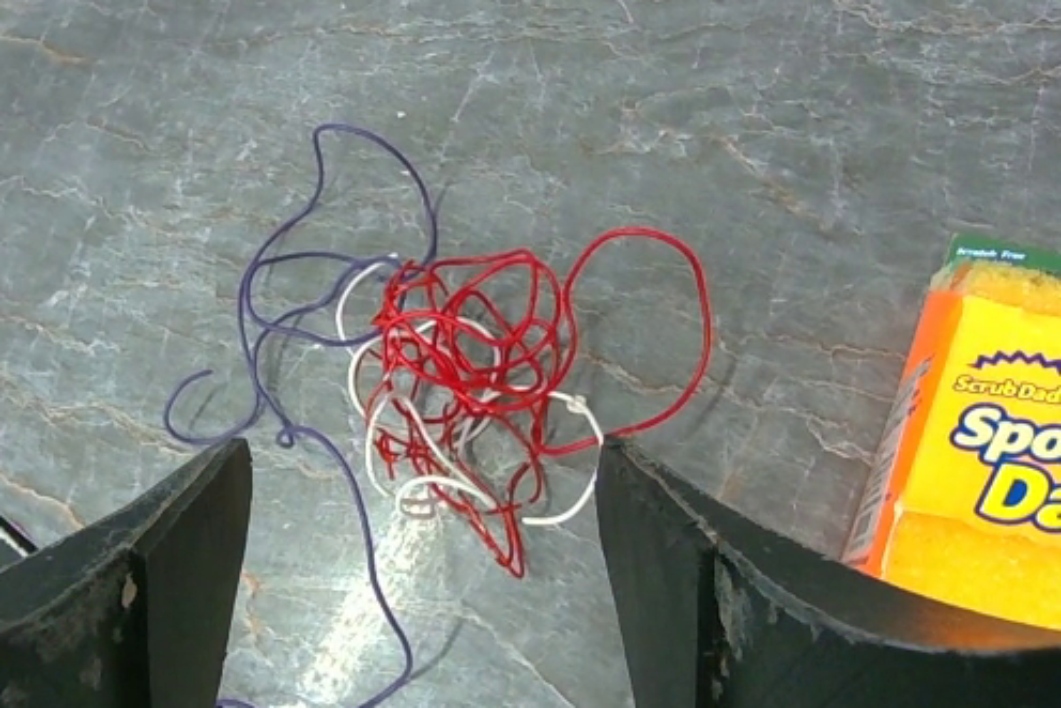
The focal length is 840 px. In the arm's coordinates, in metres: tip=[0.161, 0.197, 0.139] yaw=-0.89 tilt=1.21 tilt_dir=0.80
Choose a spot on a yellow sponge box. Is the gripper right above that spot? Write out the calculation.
Yellow sponge box: at (989, 510)
Spot straight below the gripper: (547, 534)
Error right in the image ≈ 0.106 m
Error up in the image ≈ -0.006 m, after correcting for the viewing angle (in raw pixels, the point is above the landing spot)
Image right, in the arm's axes = (cos(yaw), sin(yaw)) = (cos(-0.89), sin(-0.89)) = (0.629, -0.777)
Image up, in the arm's axes = (-sin(yaw), cos(yaw)) = (0.777, 0.629)
Move = error right × image right + error up × image up = 0.106 × (0.629, -0.777) + (-0.006) × (0.777, 0.629) = (0.062, -0.086) m
Goal = tip + move = (0.161, 0.197) + (0.062, -0.086) = (0.223, 0.111) m
Length of the move = √(0.062² + (-0.086)²) = 0.106 m
Lined up (within 0.02 m)? 0.106 ≥ 0.02, so no
